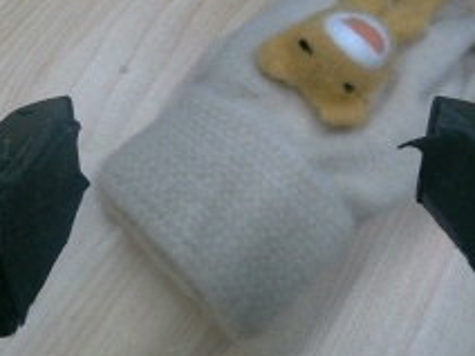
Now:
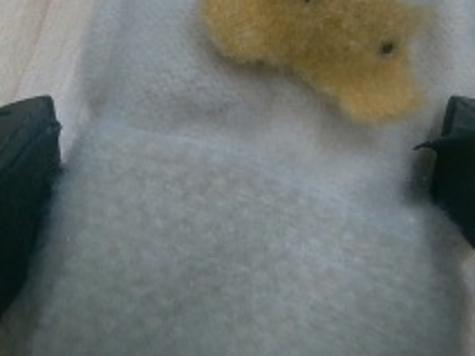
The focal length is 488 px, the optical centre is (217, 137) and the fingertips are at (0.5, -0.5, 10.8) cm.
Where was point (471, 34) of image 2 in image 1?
[420, 98]
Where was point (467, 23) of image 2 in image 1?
[418, 91]
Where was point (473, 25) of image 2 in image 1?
[423, 93]
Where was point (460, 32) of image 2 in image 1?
[411, 94]
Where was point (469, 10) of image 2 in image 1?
[422, 84]
